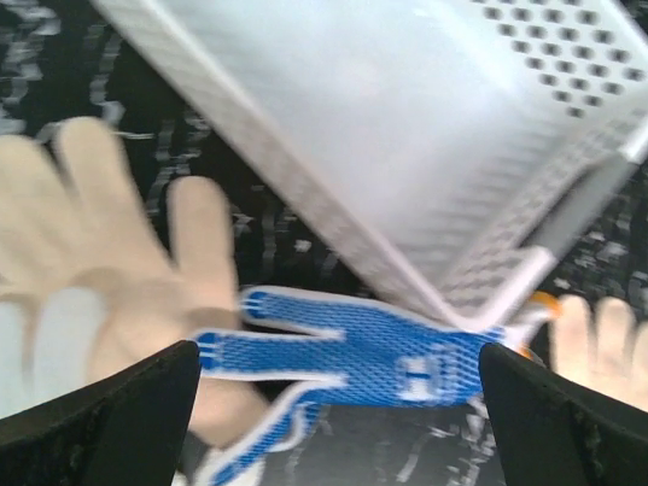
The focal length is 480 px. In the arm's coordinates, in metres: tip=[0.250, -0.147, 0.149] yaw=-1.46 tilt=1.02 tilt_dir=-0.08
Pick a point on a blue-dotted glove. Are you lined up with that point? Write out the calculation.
Blue-dotted glove: at (365, 352)
Where the gripper would land, going straight down: (283, 352)
Gap right in the picture ≈ 0.044 m
Gap up in the picture ≈ -0.001 m
Picture right, in the arm's axes = (cos(yaw), sin(yaw)) = (cos(-1.46), sin(-1.46)) = (0.111, -0.994)
Picture up, in the arm's axes = (-sin(yaw), cos(yaw)) = (0.994, 0.111)
Move = gap right × picture right + gap up × picture up = 0.044 × (0.111, -0.994) + (-0.001) × (0.994, 0.111) = (0.004, -0.044) m
Target = tip + move = (0.250, -0.147) + (0.004, -0.044) = (0.254, -0.191) m
Distance to move = √(0.004² + (-0.044)²) = 0.044 m
Lined up (within 0.02 m)? 0.044 ≥ 0.02, so no
